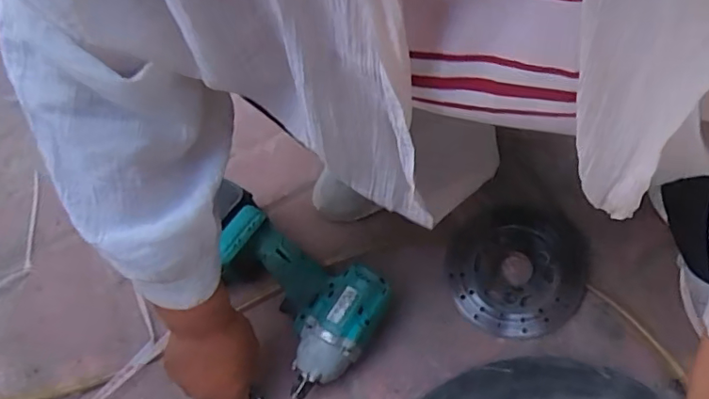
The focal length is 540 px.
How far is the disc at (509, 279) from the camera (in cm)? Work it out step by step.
Opposite edges: (445, 270), (589, 270)
True size ≈ 16.2 cm
Apparent size = 589 − 445 = 144 px
Distance = focal length × true size ÷ apparent size = 540 × 16.2 ÷ 144 = 60.8 cm
